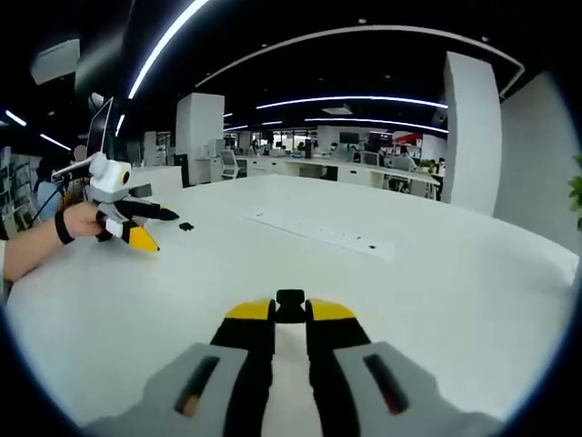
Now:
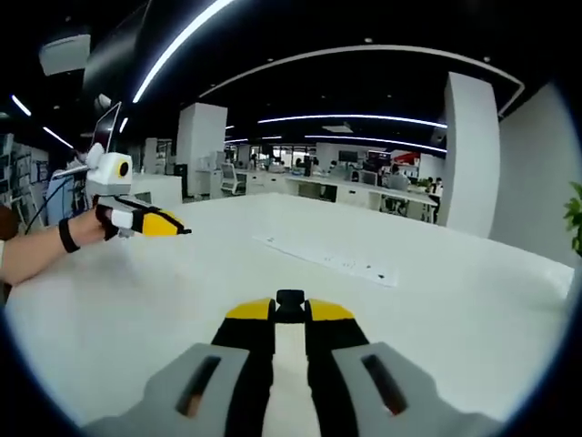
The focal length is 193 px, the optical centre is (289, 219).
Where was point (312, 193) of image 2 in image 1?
[313, 174]
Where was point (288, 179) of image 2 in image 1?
[289, 163]
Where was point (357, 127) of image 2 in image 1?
[357, 109]
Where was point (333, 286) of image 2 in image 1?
[322, 259]
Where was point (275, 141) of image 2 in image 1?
[275, 126]
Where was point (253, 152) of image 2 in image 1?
[254, 138]
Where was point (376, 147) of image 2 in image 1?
[377, 128]
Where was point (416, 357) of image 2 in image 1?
[412, 338]
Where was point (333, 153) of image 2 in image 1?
[334, 135]
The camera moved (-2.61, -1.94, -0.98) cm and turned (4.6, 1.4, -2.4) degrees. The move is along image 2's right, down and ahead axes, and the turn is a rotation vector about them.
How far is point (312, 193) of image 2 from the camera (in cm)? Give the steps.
In image 1: (313, 174)
Lens distortion: small
Corrected for the turn = (313, 174) rotated by (-4.6, -1.4, 2.4) degrees = (309, 191)
Parallax in x = 309 - 312 = -3 px, too small to triangulate
Depth by eye ≈ 333.8 cm
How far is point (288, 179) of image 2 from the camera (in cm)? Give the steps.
In image 1: (289, 163)
Lens distortion: small
Corrected for the turn = (289, 163) rotated by (-4.6, -1.4, 2.4) degrees = (286, 179)
Parallax in x = 286 - 288 = -2 px, too small to triangulate
Depth by eye ≈ 289.4 cm
